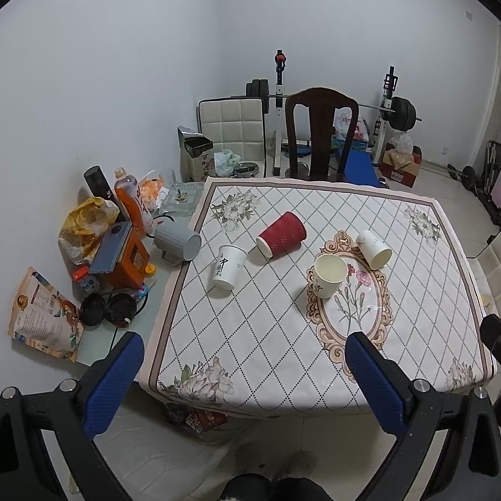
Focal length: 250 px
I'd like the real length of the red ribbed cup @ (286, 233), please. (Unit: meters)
~0.121m
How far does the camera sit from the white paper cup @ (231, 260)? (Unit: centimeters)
~54.1cm
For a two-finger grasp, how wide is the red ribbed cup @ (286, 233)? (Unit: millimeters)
~75mm
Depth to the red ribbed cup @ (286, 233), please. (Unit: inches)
~22.5in
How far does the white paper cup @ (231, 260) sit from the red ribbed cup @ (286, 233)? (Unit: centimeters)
~14.6cm
